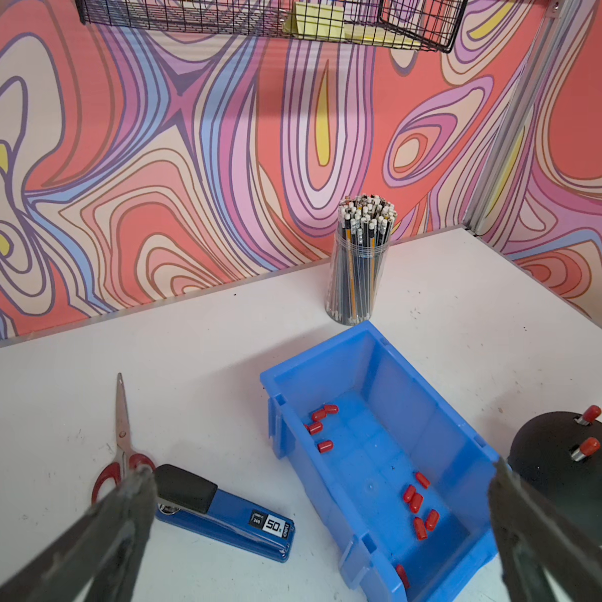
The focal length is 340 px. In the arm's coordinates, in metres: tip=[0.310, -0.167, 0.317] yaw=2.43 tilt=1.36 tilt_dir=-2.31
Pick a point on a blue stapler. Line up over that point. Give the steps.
Blue stapler: pixel (231, 513)
Spot straight below the gripper: below the image
Error right in the image ~ -0.054 m
Error up in the image ~ 0.086 m
Image right, in the arm's axes = (cos(yaw), sin(yaw)) = (cos(2.43), sin(2.43)) = (-0.757, 0.653)
Image up, in the arm's axes = (-sin(yaw), cos(yaw)) = (-0.653, -0.757)
Move = error right * image right + error up * image up = -0.054 * (-0.757, 0.653) + 0.086 * (-0.653, -0.757) = (-0.015, -0.100) m
Target = tip + move = (0.310, -0.167) + (-0.015, -0.100) = (0.295, -0.267) m
Length of the move = sqrt((-0.015)**2 + (-0.100)**2) = 0.101 m
Lined up before moving (within 0.02 m)? 0.101 >= 0.02, so no
